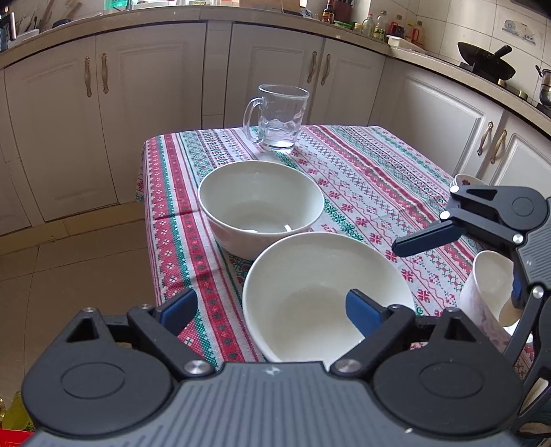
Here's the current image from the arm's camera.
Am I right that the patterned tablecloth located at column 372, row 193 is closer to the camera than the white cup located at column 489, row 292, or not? No
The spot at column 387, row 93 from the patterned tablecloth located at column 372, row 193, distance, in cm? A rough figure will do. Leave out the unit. 101
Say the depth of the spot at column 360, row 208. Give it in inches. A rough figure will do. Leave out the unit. 12
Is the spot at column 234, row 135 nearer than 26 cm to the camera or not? No
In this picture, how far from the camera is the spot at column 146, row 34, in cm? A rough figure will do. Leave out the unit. 56
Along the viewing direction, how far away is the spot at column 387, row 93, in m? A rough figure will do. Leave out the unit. 1.03
